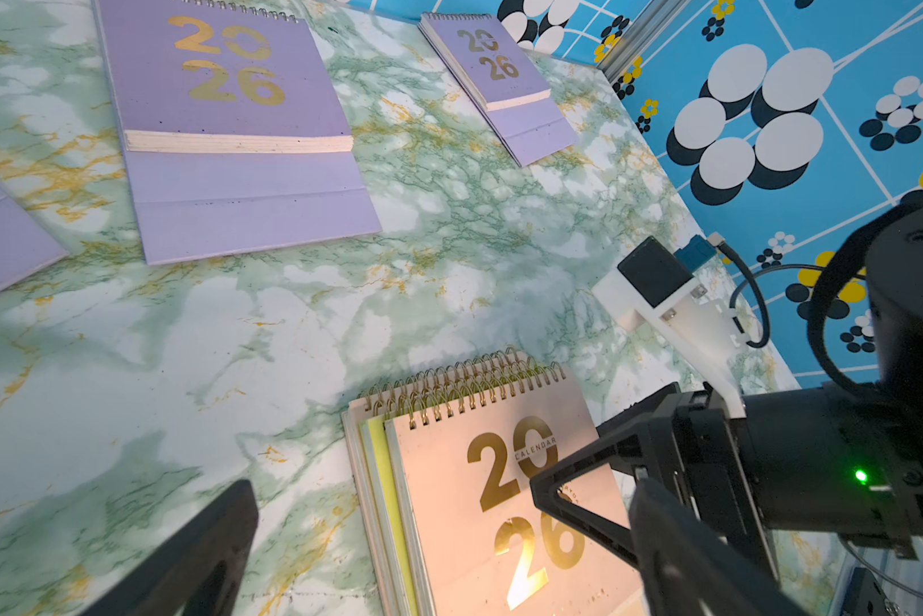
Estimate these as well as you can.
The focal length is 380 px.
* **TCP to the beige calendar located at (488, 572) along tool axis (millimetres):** 55
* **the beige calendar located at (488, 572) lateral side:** right
